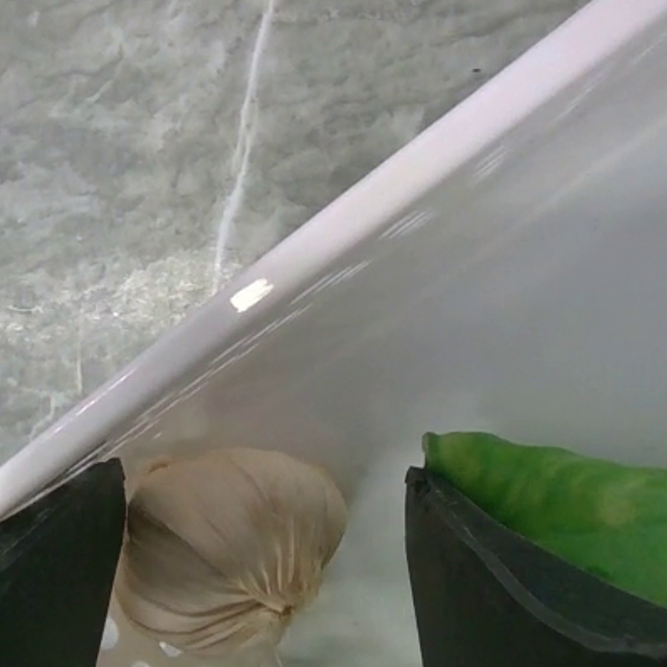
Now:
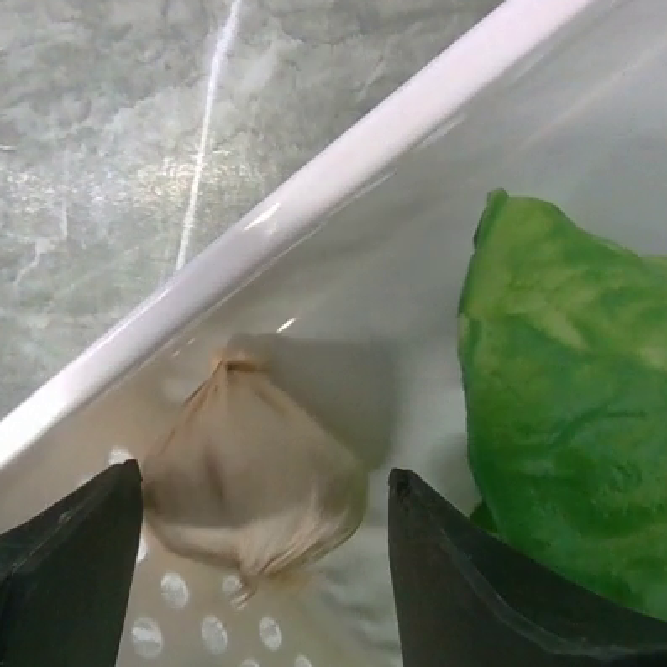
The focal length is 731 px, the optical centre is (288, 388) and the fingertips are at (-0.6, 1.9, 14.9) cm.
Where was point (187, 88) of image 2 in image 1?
[196, 250]
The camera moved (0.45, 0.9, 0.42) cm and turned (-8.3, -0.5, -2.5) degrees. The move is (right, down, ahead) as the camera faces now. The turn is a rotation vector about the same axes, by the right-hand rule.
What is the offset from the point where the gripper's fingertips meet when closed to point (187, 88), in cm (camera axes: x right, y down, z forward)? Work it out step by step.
Same point in image 1: (196, 250)
Lens distortion: small
Corrected for the turn = (196, 250) rotated by (8.3, 0.5, 2.5) degrees = (208, 133)
Disparity in y = 133 − 88 = 45 px
Pixels from centre = 133 − 388 = -255 px
Depth = (focal length × move down − pixels from centre × move ahead) / disparity = (731 × 0.9 − (-255) × 0.42) / 45 = (657.9 − (-107.1)) / 45 = 765 / 45 = 17.0 cm
Right of the camera = (x − centre x) × depth / focal length = (187 − 288) × 17.0 / 731 = -2.3 cm
Down from the camera = (y − centre y) × depth / focal length = (88 − 388) × 17.0 / 731 = -7.0 cm
From the fingertips = (right, down, depth) − fingertips = (-2.3, -7.0, 17.0) − (-0.6, 1.9, 14.9) = (-1.7, -8.9, 2.1) cm
If I closed now, would that point be between the fingertips? no
